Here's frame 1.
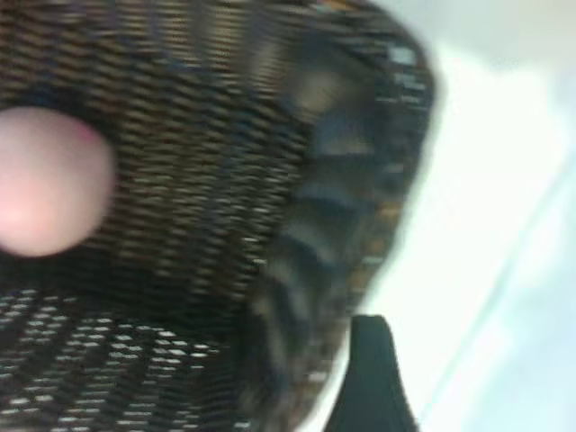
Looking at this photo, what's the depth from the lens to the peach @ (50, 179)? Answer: Seen from the camera, the peach @ (50, 179) lies at a depth of 21.1 cm.
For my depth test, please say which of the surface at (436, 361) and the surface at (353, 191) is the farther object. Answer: In terms of distance to the camera, between the surface at (436, 361) and the surface at (353, 191) the larger belongs to the surface at (436, 361).
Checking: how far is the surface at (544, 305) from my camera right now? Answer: The distance from the camera to the surface at (544, 305) is 27.2 cm.
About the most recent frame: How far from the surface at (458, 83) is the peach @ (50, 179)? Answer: The 3D distance between the peach @ (50, 179) and the surface at (458, 83) comes to 22.2 cm.
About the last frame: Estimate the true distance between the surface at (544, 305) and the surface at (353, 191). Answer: A string stretched from the surface at (544, 305) to the surface at (353, 191) would measure 15.9 cm.
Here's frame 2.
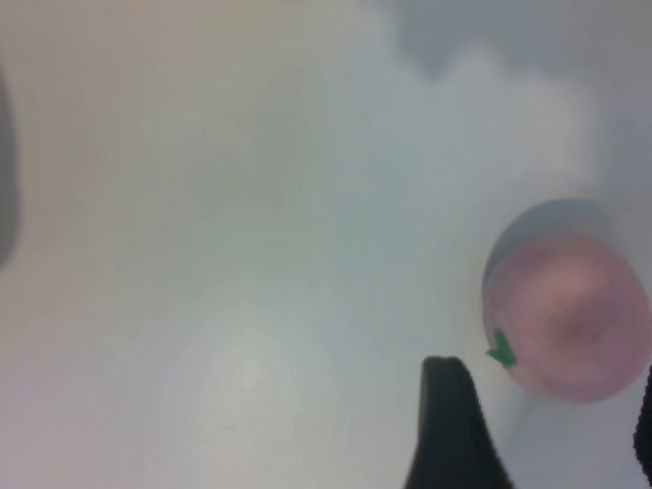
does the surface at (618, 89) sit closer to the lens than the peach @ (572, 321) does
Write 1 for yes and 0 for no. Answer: 0
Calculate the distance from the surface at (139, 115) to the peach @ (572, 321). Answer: Going straight from the surface at (139, 115) to the peach @ (572, 321) covers 21.1 cm.
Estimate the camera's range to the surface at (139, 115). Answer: Measured from the camera, the surface at (139, 115) is 24.9 cm away.
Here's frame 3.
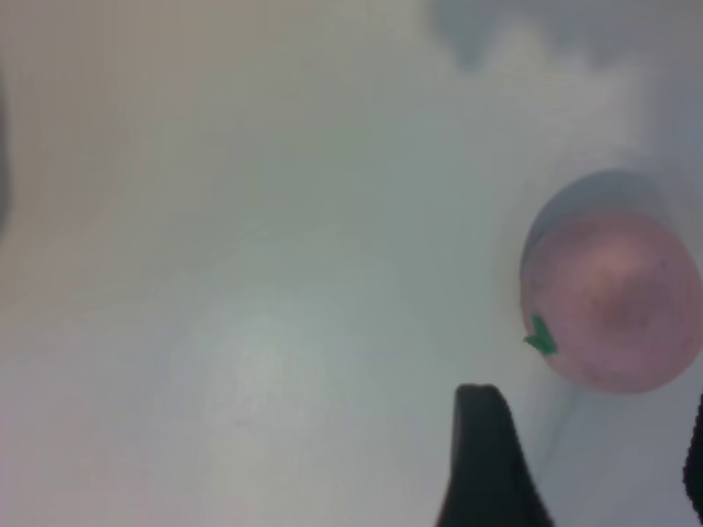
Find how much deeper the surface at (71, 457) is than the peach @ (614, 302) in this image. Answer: The range offset of the surface at (71, 457) beyond the peach @ (614, 302) is 5.3 cm.
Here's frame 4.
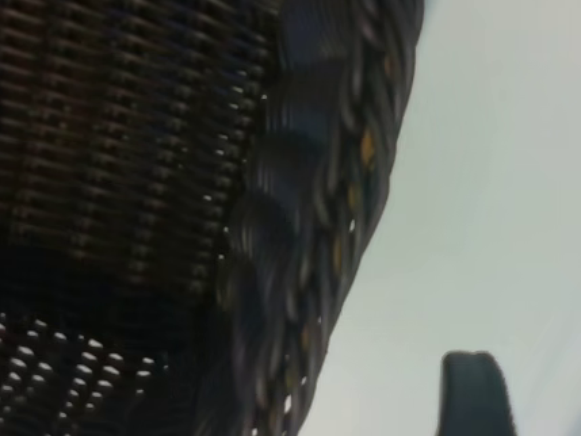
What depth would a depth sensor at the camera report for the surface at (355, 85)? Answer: In camera coordinates, the surface at (355, 85) has a depth of 16.0 cm.
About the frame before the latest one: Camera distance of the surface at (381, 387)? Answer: Judging by eye, the surface at (381, 387) is 25.7 cm from the camera.
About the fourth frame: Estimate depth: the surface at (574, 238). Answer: Seen from the camera, the surface at (574, 238) lies at a depth of 26.1 cm.
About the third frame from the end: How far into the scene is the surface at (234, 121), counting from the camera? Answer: Judging by eye, the surface at (234, 121) is 24.9 cm from the camera.
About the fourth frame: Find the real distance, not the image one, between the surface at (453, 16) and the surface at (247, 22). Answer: The 3D distance between the surface at (453, 16) and the surface at (247, 22) comes to 8.0 cm.
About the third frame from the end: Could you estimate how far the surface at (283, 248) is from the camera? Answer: In camera coordinates, the surface at (283, 248) has a depth of 25.4 cm.
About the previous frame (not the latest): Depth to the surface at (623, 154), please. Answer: The camera sees the surface at (623, 154) at a depth of 24.4 cm.
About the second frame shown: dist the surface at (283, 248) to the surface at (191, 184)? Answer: The distance of the surface at (283, 248) from the surface at (191, 184) is about 5.4 cm.
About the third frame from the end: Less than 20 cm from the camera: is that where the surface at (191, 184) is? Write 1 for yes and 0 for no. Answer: 0
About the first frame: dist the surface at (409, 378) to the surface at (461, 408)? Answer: Between the surface at (409, 378) and the surface at (461, 408), the distance is 3.5 cm.
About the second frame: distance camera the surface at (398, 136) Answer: The surface at (398, 136) appears at a camera distance of 24.9 cm.
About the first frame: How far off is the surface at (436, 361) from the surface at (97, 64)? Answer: The vector from the surface at (97, 64) to the surface at (436, 361) has a length of 25.2 cm.
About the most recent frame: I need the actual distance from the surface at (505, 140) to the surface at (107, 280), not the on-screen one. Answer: Between the surface at (505, 140) and the surface at (107, 280), the distance is 16.1 cm.
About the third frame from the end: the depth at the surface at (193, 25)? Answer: The surface at (193, 25) appears at a camera distance of 24.5 cm.
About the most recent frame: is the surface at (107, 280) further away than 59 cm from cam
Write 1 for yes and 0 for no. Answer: 0
